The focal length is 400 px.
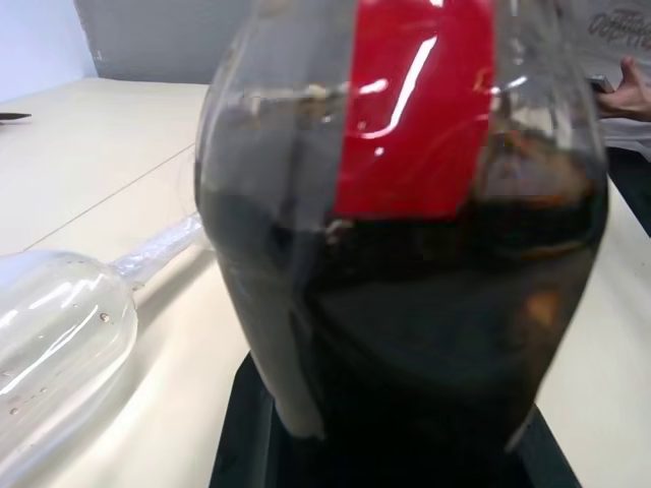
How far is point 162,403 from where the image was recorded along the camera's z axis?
0.523ft

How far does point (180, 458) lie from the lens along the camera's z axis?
14.2 cm

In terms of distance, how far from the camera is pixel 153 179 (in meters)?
0.330

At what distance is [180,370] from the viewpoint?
0.173 m

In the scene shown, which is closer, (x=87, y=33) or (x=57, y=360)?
(x=57, y=360)

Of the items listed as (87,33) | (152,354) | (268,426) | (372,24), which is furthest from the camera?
(87,33)

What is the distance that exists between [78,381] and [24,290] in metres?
0.037

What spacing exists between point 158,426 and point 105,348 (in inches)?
1.42

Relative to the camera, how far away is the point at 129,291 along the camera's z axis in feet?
0.539

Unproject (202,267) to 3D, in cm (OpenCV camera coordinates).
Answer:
(-7.0, 1.3, 23.2)

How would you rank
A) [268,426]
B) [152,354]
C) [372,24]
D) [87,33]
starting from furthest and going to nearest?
[87,33], [152,354], [372,24], [268,426]

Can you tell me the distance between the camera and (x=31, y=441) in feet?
0.442

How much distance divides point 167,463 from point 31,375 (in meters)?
0.054

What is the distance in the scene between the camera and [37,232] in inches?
10.42

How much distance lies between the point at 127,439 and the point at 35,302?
0.060 meters

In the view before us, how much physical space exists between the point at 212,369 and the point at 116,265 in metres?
0.060

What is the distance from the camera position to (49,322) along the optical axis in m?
0.135

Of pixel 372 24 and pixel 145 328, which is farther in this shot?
pixel 145 328

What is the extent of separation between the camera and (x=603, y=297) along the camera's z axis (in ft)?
0.677

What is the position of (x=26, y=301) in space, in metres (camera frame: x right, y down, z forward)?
(-0.099, 0.019, 0.132)

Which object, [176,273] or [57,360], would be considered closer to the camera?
[57,360]

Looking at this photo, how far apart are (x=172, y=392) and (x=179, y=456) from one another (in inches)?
1.12

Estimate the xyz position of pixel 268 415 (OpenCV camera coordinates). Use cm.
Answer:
(-0.9, 2.6, 6.0)
